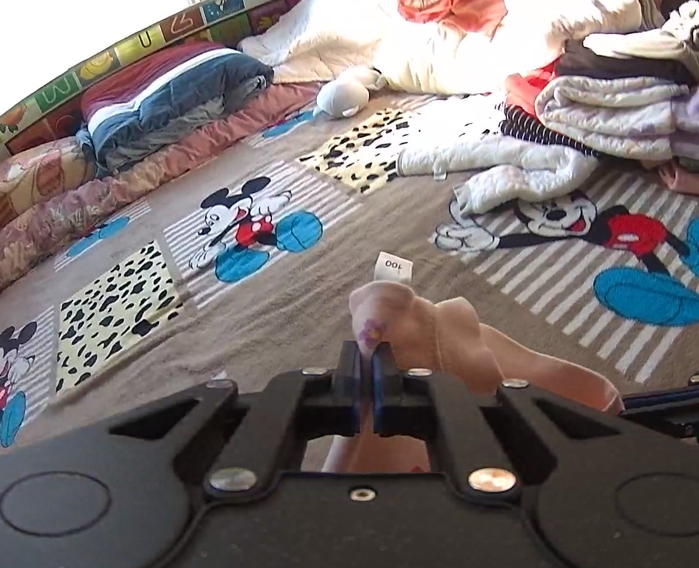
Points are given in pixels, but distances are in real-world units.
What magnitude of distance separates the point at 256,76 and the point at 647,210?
105.0 cm

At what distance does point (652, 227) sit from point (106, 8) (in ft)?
5.705

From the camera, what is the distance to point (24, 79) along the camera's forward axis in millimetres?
1108

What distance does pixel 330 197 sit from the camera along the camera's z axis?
0.723 m

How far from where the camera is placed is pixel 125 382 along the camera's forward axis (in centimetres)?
53.2

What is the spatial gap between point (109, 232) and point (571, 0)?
1092 millimetres

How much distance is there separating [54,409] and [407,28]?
106.7 cm

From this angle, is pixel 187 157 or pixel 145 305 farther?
pixel 187 157

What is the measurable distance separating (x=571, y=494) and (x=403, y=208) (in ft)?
1.962

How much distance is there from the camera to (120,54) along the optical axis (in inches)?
48.12

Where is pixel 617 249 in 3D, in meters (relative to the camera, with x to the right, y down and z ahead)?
(0.312, -0.035, 0.442)

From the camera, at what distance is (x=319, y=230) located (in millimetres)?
662

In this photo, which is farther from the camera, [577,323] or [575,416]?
[577,323]

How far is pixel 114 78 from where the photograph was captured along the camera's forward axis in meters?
1.212

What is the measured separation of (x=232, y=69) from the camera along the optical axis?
1.106 m

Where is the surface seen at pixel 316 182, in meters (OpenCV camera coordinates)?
(-0.060, -0.184, 0.779)

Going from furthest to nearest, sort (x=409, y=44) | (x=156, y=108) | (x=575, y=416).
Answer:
(x=156, y=108)
(x=409, y=44)
(x=575, y=416)

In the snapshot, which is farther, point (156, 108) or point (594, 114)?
point (156, 108)

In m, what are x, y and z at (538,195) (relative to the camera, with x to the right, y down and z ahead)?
(0.251, -0.115, 0.536)

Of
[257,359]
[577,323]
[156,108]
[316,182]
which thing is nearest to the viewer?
[577,323]

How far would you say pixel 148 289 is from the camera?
0.692 meters

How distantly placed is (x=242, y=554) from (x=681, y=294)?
1.571 ft

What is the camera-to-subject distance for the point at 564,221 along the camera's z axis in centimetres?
50.5
